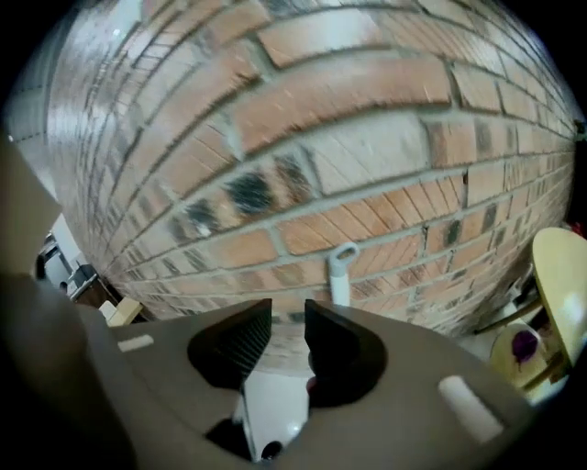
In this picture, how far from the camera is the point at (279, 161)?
roughly 0.120 meters
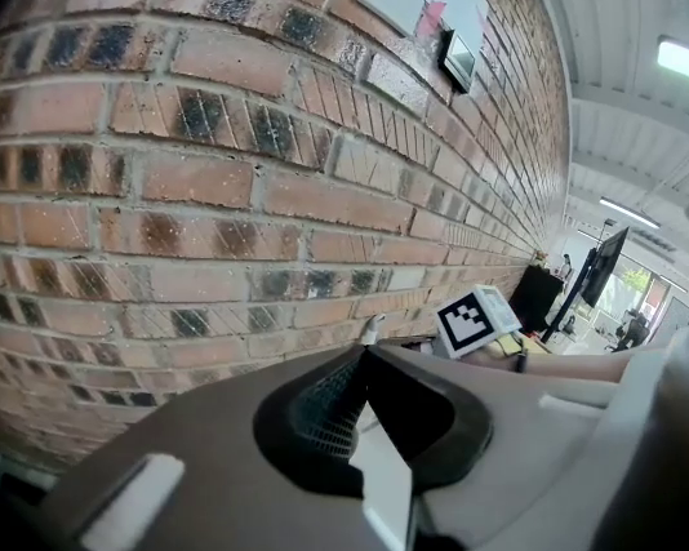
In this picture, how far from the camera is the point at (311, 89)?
roughly 0.154 meters
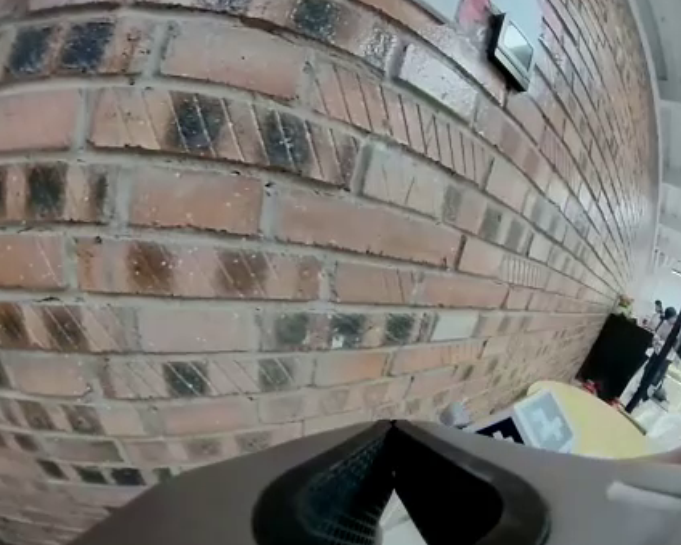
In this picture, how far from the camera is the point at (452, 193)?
roughly 0.283 meters
